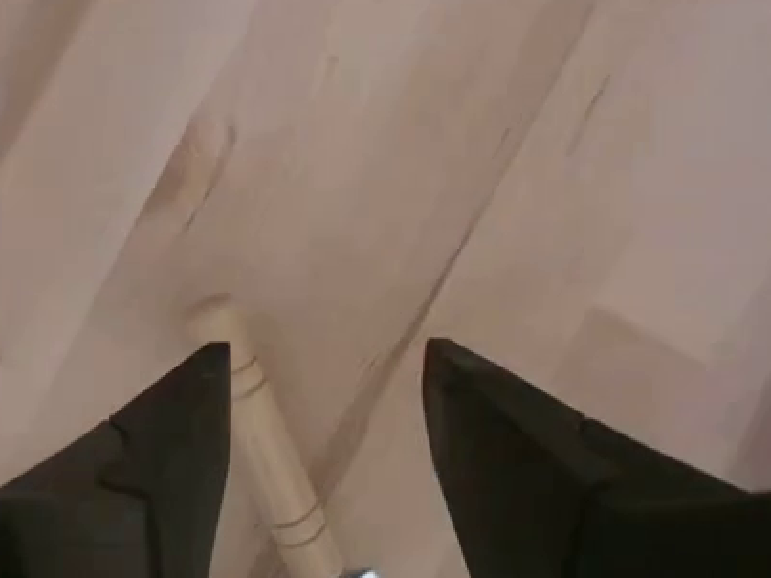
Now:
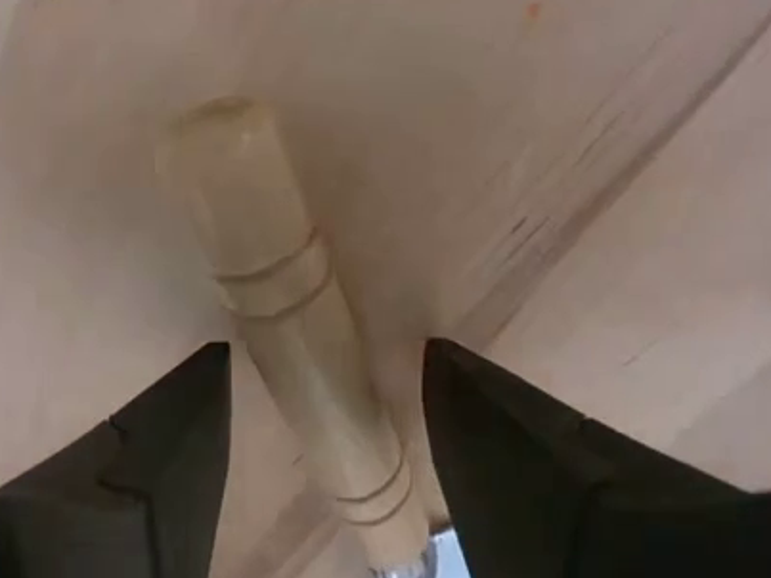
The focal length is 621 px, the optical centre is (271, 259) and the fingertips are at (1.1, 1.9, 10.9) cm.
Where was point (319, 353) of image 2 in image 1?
[269, 428]
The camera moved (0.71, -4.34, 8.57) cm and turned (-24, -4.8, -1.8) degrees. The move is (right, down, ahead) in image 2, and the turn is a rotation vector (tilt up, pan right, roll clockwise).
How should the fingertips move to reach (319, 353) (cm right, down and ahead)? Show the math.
In image 1: (269, 428)
Lens distortion: small
Without the rotation = (269, 428) rotated by (24, 4.8, 1.8) degrees = (320, 164)
Disparity in y = 164 - 353 = -189 px
Pixels from centre = 164 - 259 = -95 px
Depth = (focal length * move down - pixels from centre * move ahead) / disparity = (621 * (-4.34) - (-95) * 8.57) / (-189) = (-2695.14 - (-814.15)) / (-189) = -1880.99 / (-189) = 10.0 cm
Right of the camera = (x - centre x) * depth / focal length = (319 - 271) * 10.0 / 621 = 0.8 cm
Down from the camera = (y - centre y) * depth / focal length = (353 - 259) * 10.0 / 621 = 1.5 cm
Offset = (right, down, depth) - fingertips = (0.8, 1.5, 10.0) - (1.1, 1.9, 10.9) = (-0.3, -0.4, -0.9) cm
Would closing now pinch that exact spot? yes
